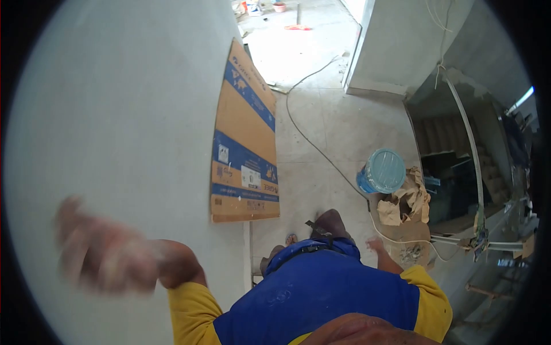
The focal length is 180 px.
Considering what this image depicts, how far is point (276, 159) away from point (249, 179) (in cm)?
52.4

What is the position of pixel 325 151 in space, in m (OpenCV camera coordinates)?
(0.430, -0.185, 1.489)

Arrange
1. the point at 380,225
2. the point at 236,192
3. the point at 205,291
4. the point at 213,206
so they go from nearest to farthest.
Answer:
the point at 205,291 < the point at 213,206 < the point at 236,192 < the point at 380,225

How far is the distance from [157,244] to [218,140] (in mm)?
655

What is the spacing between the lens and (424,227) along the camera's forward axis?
1156 millimetres

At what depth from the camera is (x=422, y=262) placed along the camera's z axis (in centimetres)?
107.5

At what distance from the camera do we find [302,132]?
1.516 metres

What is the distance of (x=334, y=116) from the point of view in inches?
60.76

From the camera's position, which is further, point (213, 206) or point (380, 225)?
point (380, 225)

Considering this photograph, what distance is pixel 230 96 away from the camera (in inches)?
34.17

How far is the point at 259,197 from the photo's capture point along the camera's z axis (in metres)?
1.107

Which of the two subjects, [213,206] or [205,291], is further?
[213,206]

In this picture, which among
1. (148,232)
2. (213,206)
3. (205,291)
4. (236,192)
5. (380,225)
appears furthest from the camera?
(380,225)

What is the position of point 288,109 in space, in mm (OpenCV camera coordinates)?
(118, -601, 1604)

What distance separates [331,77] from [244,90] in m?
1.134

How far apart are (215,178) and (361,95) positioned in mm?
1612

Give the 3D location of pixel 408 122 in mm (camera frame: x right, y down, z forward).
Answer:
(1415, -539, 1438)

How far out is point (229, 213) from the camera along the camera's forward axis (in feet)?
2.595

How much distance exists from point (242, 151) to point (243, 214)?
1.120 ft

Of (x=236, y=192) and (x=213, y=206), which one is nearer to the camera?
(x=213, y=206)

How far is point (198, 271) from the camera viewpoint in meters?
0.292

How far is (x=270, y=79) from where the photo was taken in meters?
1.695

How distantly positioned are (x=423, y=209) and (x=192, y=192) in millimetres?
1544
